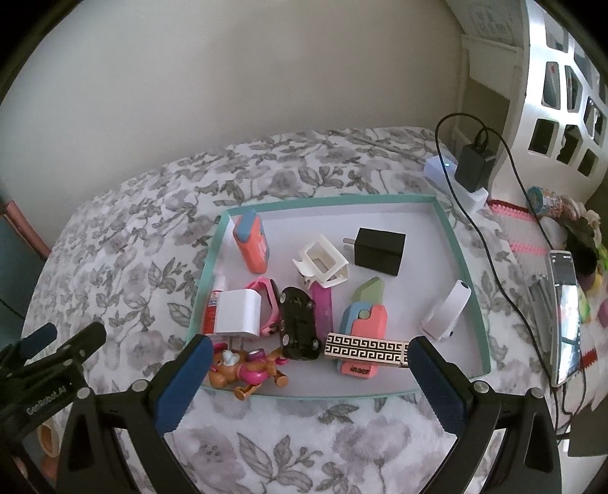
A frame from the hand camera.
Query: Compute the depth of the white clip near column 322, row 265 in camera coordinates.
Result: ~23.8 cm.
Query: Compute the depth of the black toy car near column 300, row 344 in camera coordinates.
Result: ~19.0 cm.
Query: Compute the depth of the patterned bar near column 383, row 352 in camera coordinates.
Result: ~17.6 cm.
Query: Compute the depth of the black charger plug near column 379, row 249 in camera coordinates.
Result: ~22.6 cm.
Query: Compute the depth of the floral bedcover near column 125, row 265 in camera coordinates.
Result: ~32.9 cm.
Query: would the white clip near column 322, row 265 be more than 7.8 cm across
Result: No.
